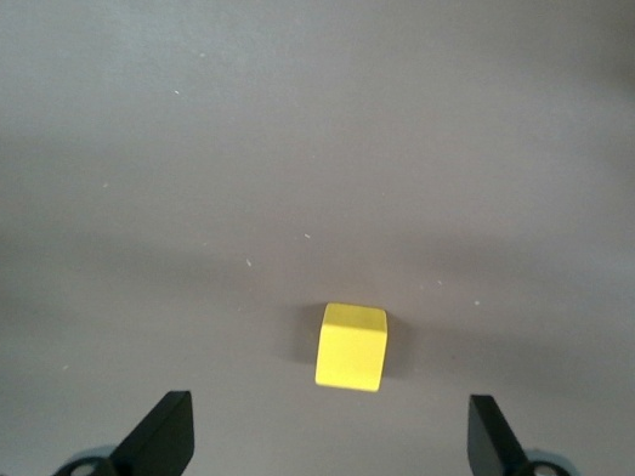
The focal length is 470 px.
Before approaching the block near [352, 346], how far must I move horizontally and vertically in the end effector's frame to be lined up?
right by 0.3 centimeters; down by 4.6 centimeters
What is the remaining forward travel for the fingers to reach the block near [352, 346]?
18.5 centimeters
